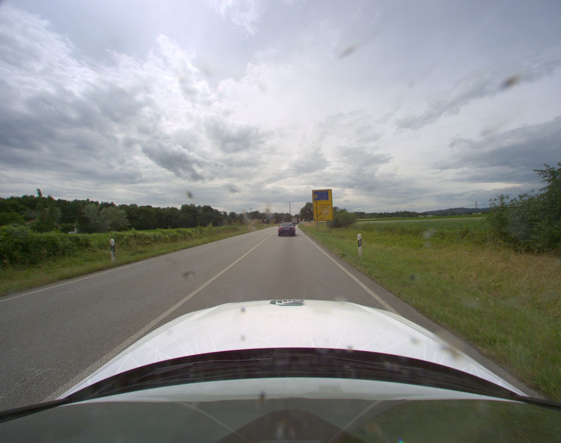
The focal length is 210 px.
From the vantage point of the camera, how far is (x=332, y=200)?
1262 inches

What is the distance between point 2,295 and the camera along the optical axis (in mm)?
4714

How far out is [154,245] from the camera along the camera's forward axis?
1603 cm

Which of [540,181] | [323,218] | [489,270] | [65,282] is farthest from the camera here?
[323,218]

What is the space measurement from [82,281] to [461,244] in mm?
16222

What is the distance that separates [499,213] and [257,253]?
37.3 ft

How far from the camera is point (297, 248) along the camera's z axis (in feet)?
39.4

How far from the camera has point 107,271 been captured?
7044 millimetres

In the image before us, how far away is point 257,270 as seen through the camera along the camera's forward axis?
22.4 ft

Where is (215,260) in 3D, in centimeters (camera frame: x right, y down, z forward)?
(-284, 163, 863)

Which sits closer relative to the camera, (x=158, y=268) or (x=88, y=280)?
(x=88, y=280)

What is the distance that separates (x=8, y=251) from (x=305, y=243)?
13929mm

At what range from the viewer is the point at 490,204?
9895 mm

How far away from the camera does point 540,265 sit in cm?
606

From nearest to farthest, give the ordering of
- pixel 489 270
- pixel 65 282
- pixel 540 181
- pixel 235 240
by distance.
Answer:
pixel 65 282, pixel 489 270, pixel 540 181, pixel 235 240

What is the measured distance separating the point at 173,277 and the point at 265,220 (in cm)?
6148

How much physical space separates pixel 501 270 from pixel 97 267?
496 inches

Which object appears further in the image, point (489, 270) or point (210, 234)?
point (210, 234)

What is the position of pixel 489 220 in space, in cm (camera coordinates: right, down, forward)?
(940, 2, 961)

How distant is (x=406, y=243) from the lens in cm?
1352

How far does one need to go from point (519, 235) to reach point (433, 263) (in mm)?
4915

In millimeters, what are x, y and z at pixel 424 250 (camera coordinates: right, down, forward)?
(7202, 1550, 10803)

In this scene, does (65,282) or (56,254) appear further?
(56,254)
